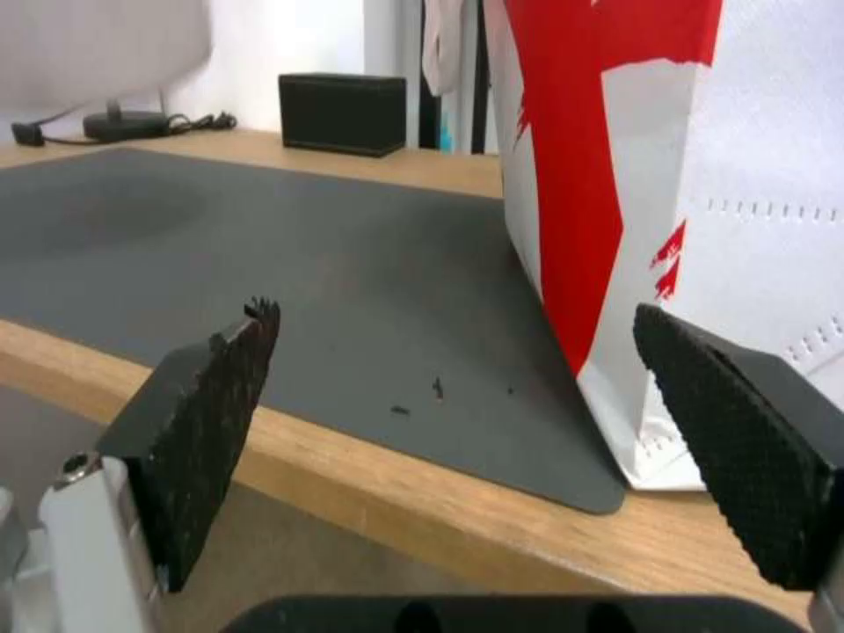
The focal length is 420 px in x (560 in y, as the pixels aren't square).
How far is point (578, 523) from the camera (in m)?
0.190
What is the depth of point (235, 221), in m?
0.485
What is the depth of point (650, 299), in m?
0.171
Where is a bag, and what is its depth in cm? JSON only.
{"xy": [673, 128], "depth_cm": 15.4}
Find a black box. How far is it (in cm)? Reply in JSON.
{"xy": [332, 112], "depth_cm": 73.6}
